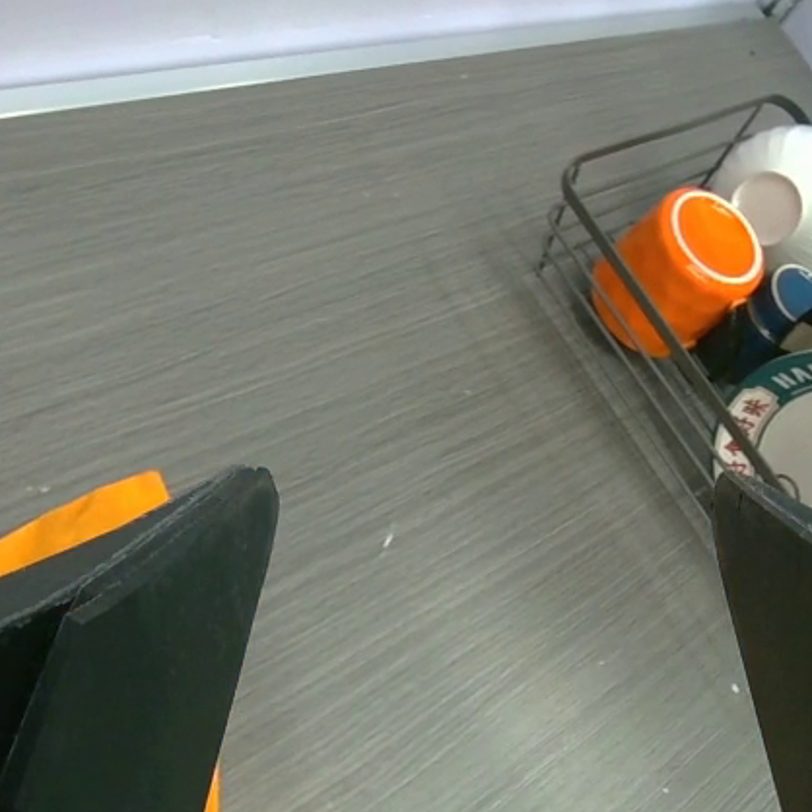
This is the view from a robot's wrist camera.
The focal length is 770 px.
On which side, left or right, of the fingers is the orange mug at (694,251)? right
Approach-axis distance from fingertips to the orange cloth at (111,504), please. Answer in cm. approximately 11.9 cm
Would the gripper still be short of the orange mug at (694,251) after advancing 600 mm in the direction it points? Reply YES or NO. NO
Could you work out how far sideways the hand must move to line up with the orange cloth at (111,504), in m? 0.195 m to the left
